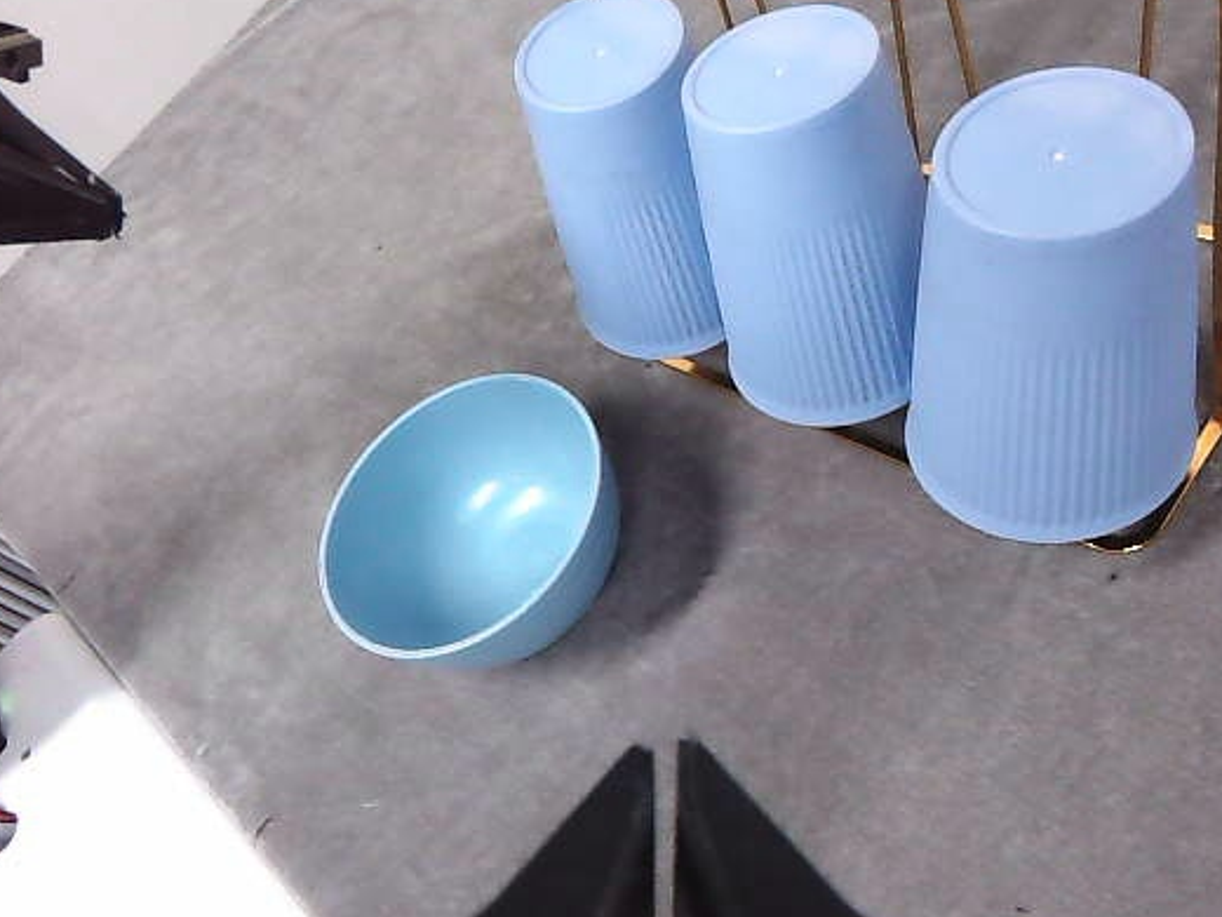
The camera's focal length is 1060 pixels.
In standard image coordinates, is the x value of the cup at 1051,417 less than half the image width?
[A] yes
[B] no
[B] no
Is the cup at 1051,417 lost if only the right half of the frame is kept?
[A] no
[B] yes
[A] no
